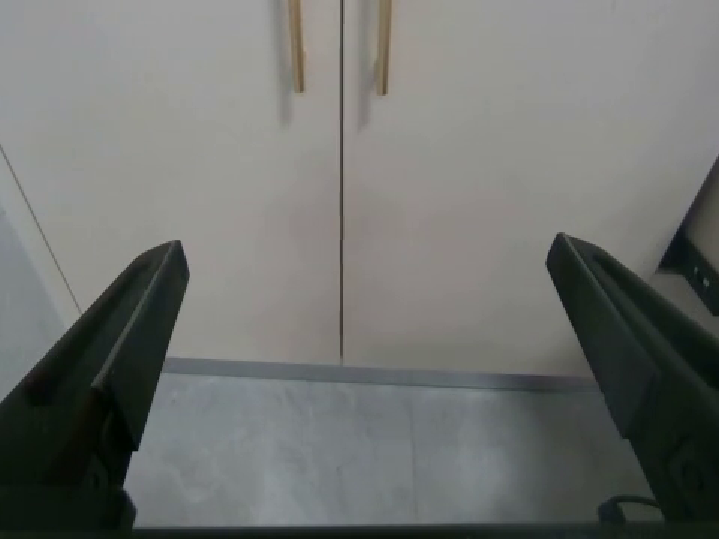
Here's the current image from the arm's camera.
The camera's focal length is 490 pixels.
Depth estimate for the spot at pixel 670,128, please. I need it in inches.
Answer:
20.5 in
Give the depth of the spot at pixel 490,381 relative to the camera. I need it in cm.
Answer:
90.9 cm
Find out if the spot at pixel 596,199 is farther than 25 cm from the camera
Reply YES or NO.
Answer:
YES
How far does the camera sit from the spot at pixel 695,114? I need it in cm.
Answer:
51.2 cm
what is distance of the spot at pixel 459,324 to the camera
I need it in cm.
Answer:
73.6 cm
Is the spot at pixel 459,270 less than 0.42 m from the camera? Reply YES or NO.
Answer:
NO
